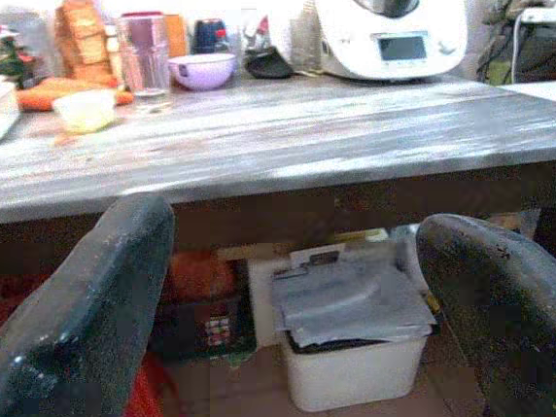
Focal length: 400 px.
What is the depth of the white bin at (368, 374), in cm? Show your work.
Physical span ≈ 29.3 cm
Edge pixels: (287, 374), (415, 375)
Apparent span = √((415 - 287)² + (375 - 374)²) = 128 px
Distance = focal length · physical span / apparent span = 400 · 29.3 / 128 = 91.6 cm
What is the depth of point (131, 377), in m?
0.077
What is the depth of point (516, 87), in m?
0.710
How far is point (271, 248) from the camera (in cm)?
96.5
